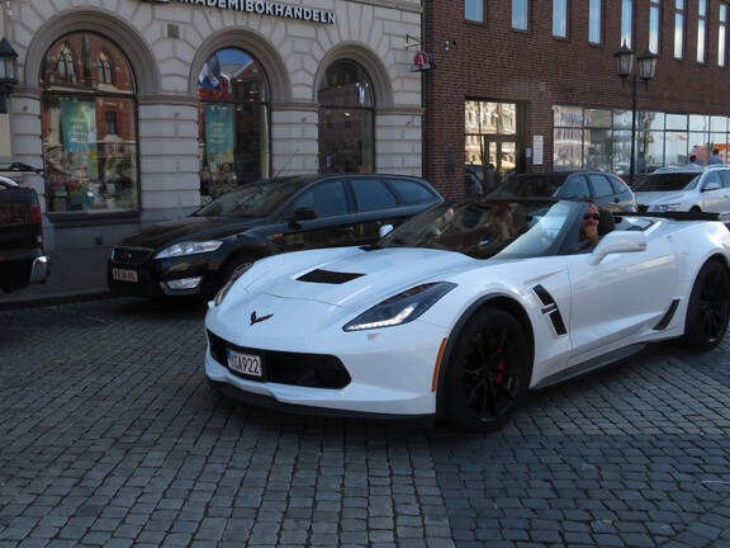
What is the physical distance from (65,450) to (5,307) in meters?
5.25

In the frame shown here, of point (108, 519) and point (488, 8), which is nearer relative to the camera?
point (108, 519)

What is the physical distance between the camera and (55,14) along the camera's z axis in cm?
1366

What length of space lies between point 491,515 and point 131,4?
13.6 m

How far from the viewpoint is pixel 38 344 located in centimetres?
712

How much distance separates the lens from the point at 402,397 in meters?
4.08

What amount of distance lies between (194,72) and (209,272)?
27.9 ft

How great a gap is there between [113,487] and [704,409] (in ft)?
11.8

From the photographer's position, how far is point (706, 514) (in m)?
3.47

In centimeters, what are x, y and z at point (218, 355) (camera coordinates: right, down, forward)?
(-90, 50, 479)

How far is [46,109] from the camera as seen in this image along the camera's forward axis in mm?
14072

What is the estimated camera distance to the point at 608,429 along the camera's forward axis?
461cm

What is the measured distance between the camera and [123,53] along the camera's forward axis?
48.9ft

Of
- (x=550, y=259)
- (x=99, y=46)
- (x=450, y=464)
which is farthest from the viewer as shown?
(x=99, y=46)

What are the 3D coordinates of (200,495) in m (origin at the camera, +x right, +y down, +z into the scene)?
(-0.78, 1.05, 3.70)

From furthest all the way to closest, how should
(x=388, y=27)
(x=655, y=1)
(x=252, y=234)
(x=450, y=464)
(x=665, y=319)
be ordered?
(x=655, y=1) > (x=388, y=27) > (x=252, y=234) > (x=665, y=319) > (x=450, y=464)

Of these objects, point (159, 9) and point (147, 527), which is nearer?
point (147, 527)

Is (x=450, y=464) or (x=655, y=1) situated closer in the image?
(x=450, y=464)

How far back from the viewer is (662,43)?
91.3ft

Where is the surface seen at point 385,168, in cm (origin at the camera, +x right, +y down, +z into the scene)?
(52, -263, 1934)

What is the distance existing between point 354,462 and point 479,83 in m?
18.1

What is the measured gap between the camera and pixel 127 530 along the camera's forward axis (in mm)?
3317

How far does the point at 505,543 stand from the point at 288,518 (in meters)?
0.95
